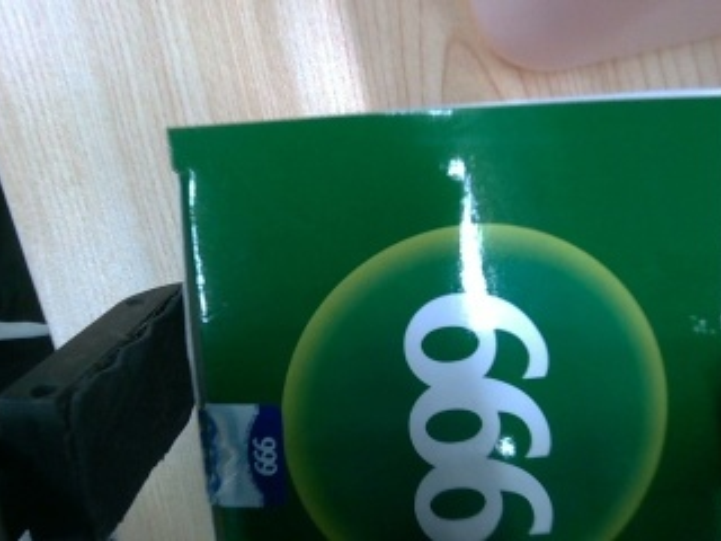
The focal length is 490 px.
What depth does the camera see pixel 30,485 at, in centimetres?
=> 6.2cm
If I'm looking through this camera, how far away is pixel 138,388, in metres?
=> 0.073m
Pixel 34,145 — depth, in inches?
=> 5.5in
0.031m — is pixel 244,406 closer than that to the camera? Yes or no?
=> no
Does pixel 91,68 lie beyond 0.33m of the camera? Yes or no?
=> no
